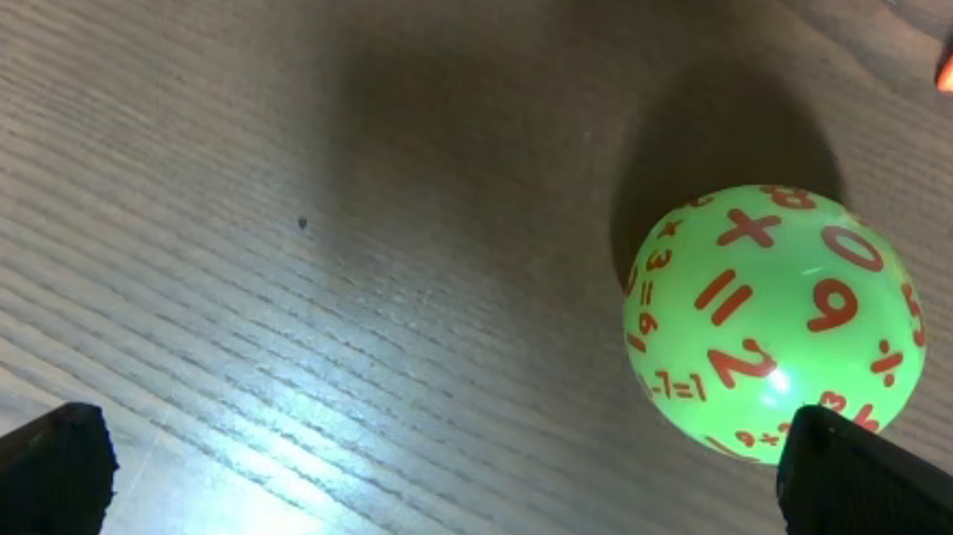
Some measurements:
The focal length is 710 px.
<question>From the fingertips, how far forward (along the gripper axis) is the ball at 775,325?</question>
<answer>1.8 inches.</answer>
<question>Do I correct left or right to get aligned with the ball at 775,325?</question>
<answer>Right.</answer>
